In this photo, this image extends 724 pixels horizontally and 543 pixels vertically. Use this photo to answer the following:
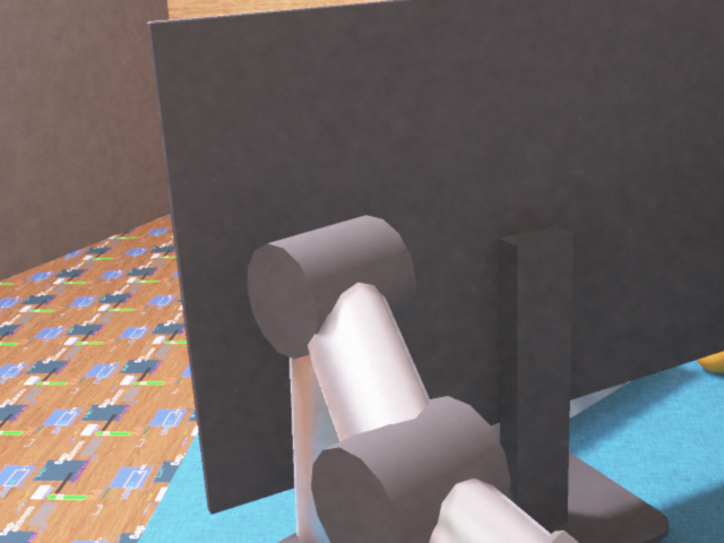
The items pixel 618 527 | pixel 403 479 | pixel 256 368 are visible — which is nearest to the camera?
pixel 403 479

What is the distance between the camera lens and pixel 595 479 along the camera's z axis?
89.6cm

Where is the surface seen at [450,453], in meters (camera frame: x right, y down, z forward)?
(0.044, 0.090, 0.458)

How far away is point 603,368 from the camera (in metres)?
0.840

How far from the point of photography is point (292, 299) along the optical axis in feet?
1.734

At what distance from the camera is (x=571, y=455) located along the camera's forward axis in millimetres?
940

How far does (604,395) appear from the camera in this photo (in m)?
1.076

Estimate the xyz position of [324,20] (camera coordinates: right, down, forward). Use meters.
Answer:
(-0.026, -0.170, 0.626)

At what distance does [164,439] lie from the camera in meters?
2.384

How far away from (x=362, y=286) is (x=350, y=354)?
0.048 meters

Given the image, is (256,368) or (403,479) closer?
(403,479)

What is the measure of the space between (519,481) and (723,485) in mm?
236

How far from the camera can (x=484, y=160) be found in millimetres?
718

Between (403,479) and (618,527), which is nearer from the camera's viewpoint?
(403,479)

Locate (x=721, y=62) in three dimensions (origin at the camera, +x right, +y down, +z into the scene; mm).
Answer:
(311, -181, 808)

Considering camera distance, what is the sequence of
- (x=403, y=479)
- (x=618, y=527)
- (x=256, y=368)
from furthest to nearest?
(x=618, y=527)
(x=256, y=368)
(x=403, y=479)

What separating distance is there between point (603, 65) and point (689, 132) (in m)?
0.120

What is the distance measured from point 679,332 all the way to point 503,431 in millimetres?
210

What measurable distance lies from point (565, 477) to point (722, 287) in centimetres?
24.3

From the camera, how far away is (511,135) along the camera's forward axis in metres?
0.724

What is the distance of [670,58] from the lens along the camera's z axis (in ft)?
2.557

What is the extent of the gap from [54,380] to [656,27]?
7.800 feet
